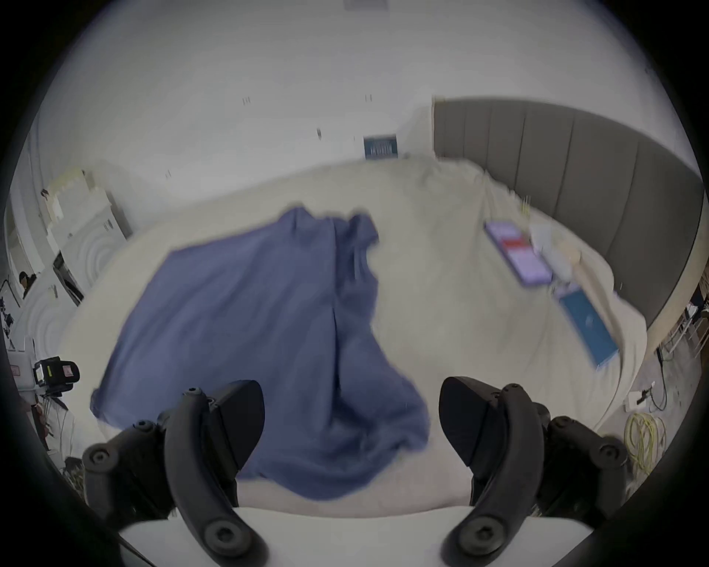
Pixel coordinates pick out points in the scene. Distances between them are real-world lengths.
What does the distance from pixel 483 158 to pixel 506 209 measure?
29.1 cm

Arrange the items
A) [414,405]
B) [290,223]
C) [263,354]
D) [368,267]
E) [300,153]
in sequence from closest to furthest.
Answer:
[414,405]
[263,354]
[368,267]
[290,223]
[300,153]

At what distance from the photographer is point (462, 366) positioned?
0.661ft

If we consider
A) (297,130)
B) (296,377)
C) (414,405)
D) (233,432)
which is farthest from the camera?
(297,130)

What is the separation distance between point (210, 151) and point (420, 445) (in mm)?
1415

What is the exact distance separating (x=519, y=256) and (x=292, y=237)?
426mm

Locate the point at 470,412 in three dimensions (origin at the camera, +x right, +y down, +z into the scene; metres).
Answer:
(0.048, 0.054, 0.069)

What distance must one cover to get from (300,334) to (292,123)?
1.080 meters

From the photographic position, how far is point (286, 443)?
0.163 meters

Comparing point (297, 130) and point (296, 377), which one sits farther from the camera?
point (297, 130)

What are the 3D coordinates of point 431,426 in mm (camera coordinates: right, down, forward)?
(75, 139, 166)

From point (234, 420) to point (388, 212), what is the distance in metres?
0.452

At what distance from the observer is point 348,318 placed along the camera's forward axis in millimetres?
251

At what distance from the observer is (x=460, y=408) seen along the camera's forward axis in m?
0.077

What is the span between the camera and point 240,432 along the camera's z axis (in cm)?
6.5

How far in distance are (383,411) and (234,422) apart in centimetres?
14.7

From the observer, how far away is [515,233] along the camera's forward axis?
33.1 centimetres

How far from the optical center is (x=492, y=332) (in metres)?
0.220

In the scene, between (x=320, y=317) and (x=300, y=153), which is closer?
(x=320, y=317)

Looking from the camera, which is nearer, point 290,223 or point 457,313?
point 457,313

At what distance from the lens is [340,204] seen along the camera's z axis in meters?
0.503

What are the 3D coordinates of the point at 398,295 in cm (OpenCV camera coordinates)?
(5.9, 1.5, 28.2)

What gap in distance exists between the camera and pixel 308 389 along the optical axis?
202mm
